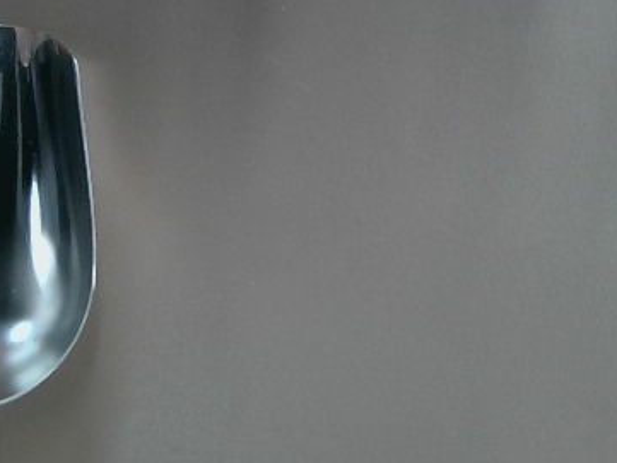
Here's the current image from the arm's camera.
Find the distance between point (395, 21) and the camera.
Answer: 0.321 m
What distance is point (380, 298) from the camera at?
Answer: 0.335 m
Could you estimate how far point (487, 395) is from the camera?
Answer: 0.345 m
